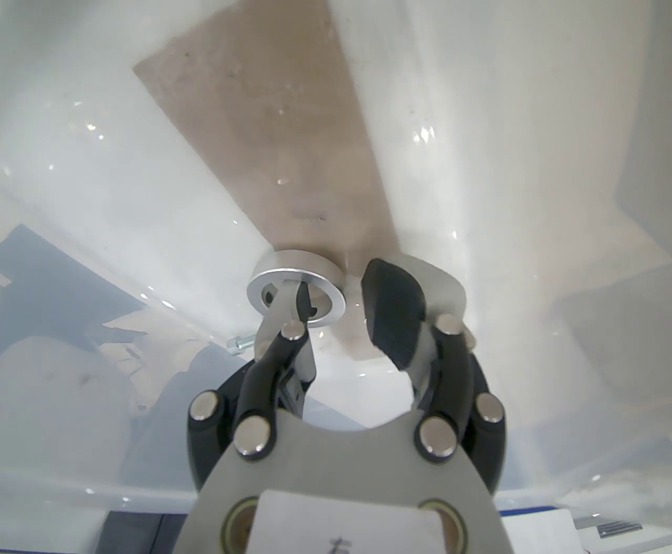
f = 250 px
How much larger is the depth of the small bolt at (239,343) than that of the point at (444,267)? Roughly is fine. 4 cm
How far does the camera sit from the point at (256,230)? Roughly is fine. 10 cm
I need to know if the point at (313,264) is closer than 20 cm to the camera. yep
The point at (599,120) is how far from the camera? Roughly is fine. 7 cm
